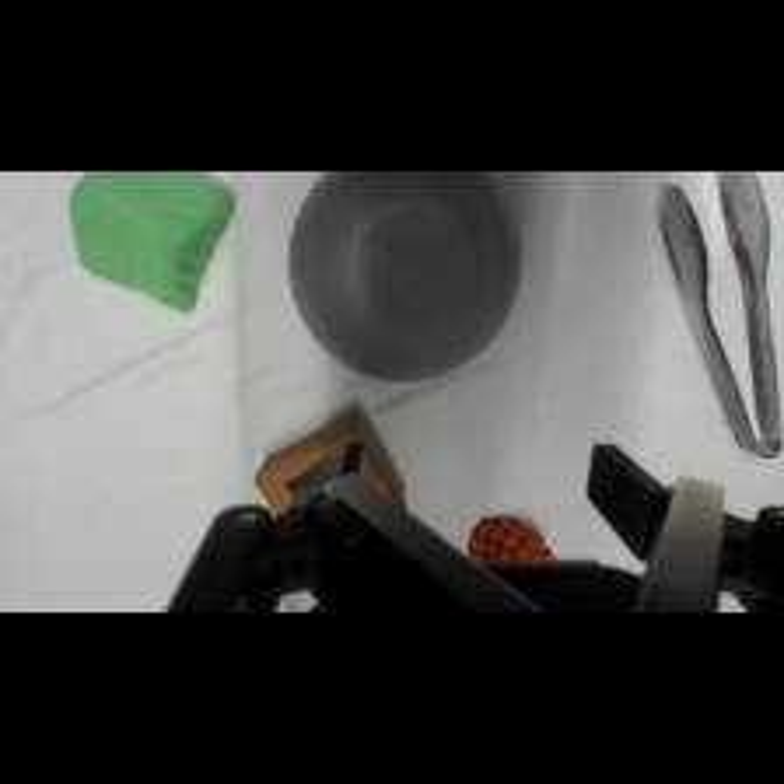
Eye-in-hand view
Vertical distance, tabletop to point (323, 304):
5.7cm.
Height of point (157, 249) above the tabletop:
4.4cm.
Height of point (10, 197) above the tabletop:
0.0cm.
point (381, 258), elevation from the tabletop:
6.7cm.
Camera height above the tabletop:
34.0cm.
